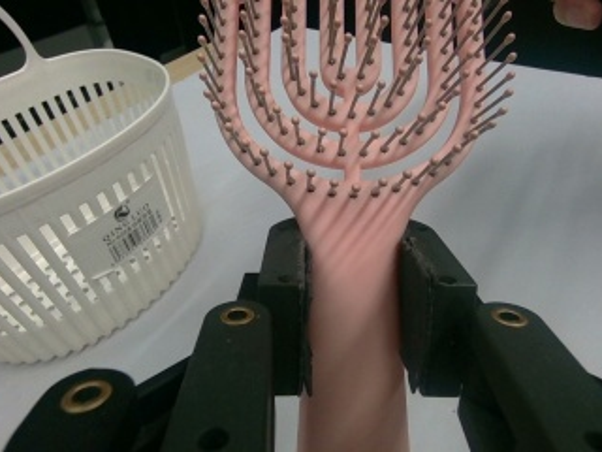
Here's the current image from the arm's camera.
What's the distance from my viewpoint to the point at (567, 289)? ~0.224 m.
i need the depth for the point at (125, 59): ~0.243 m.
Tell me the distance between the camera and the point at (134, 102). ~0.260 m.
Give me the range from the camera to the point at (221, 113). ~0.085 m.
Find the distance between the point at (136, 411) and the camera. ~0.061 m.
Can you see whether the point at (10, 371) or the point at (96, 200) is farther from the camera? The point at (10, 371).
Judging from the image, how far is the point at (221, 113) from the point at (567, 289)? ~0.224 m.
